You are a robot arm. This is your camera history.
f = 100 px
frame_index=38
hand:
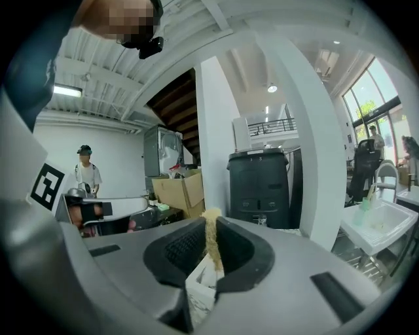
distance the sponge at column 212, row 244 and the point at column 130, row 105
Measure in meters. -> 2.58
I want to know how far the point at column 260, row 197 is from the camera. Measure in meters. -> 0.78
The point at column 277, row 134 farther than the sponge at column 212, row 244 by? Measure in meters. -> 4.86
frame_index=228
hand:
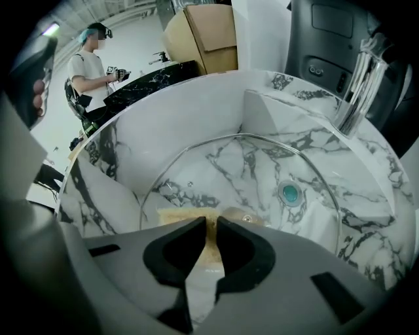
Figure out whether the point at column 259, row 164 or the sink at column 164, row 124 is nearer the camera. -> sink at column 164, row 124
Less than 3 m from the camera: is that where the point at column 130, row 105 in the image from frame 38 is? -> yep
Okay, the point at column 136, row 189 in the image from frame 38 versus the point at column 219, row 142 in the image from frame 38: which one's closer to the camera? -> point at column 219, row 142 in the image from frame 38
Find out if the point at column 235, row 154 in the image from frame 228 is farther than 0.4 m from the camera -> nope
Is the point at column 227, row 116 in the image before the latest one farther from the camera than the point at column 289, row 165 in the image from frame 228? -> yep
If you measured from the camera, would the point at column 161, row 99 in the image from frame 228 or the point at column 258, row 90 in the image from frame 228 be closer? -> point at column 161, row 99 in the image from frame 228
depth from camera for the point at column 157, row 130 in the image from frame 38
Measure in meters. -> 1.41
